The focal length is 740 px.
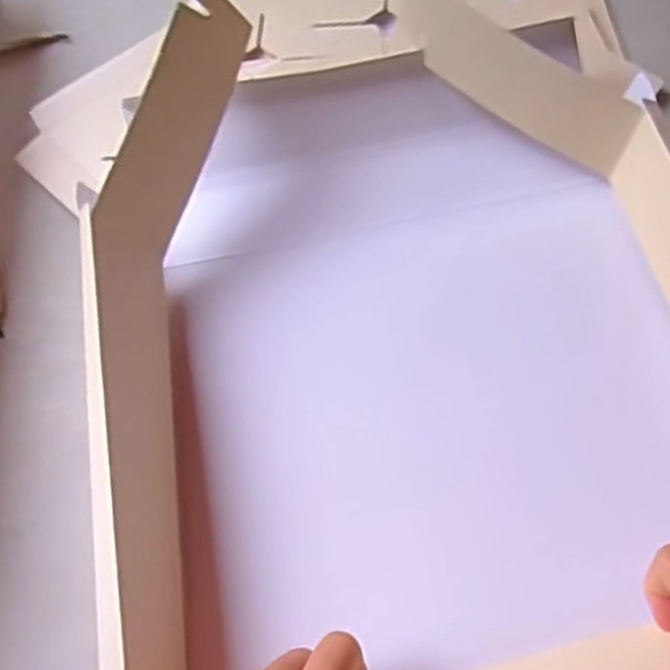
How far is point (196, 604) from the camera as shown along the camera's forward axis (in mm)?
381

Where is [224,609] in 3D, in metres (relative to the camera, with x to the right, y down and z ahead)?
(-0.057, 0.145, 0.383)

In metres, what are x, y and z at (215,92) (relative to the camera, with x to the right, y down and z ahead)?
(-0.073, -0.155, 0.530)

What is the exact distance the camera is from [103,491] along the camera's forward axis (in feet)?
1.187

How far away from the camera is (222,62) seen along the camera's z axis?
0.532m

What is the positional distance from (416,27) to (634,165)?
172 millimetres

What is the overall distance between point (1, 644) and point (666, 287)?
427 mm

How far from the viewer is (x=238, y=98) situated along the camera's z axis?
1.754ft

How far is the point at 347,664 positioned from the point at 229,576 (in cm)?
11.2

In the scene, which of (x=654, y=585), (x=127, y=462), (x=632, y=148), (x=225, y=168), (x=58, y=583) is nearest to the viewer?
(x=654, y=585)

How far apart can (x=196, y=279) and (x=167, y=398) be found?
9.0 centimetres

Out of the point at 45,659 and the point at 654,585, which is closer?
the point at 654,585

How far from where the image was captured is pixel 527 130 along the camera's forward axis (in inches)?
20.23

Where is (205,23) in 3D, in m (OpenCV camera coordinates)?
(-0.077, -0.195, 0.524)

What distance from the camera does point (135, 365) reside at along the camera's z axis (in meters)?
0.431

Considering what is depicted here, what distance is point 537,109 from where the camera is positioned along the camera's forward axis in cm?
50.4

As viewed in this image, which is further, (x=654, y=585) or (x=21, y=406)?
(x=21, y=406)

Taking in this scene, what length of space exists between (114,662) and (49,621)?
111 mm

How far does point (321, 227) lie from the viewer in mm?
533

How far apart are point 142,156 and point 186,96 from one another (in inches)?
2.18

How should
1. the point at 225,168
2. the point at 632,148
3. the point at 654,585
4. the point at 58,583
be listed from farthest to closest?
the point at 225,168 > the point at 632,148 > the point at 58,583 > the point at 654,585

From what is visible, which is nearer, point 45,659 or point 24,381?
point 45,659

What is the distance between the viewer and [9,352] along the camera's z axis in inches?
20.18
